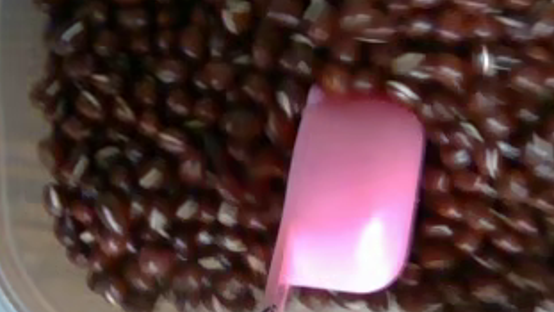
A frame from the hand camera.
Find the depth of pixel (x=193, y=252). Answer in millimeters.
about 131 millimeters

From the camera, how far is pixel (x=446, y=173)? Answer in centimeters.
about 13.0 centimeters

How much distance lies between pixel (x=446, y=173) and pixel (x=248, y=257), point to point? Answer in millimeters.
about 48 millimeters

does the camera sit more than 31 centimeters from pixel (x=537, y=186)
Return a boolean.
false

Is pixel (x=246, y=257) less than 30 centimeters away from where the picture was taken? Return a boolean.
true

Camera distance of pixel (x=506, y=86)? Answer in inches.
about 4.9 inches

